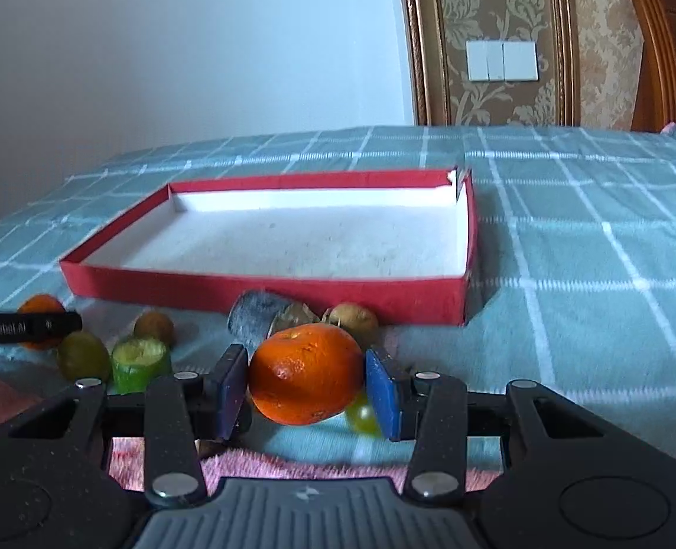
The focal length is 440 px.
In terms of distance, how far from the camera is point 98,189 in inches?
24.46

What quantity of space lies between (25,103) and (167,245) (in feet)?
3.06

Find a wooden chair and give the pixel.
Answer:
[665,51]

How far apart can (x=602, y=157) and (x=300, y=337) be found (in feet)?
1.80

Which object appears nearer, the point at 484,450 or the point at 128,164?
the point at 484,450

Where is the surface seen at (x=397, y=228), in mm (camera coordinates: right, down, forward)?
(51, -39, 373)

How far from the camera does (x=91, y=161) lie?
3.251 feet

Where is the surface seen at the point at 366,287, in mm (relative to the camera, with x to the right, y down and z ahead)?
(16, 8, 250)

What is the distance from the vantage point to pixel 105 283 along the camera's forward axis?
0.31 metres

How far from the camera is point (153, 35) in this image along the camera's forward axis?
85.8cm

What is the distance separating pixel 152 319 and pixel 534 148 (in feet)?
1.73

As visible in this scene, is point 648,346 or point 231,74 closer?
point 648,346

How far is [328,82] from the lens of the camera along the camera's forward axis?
0.94 meters

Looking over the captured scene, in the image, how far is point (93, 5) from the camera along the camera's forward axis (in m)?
0.80

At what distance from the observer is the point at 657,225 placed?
33.3 centimetres

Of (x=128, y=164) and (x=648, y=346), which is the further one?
(x=128, y=164)

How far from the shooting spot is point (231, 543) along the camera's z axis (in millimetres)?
46

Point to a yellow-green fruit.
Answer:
[364,417]

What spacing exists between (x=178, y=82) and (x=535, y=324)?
0.96 metres

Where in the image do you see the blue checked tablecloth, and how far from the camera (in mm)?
[606, 270], 287 mm
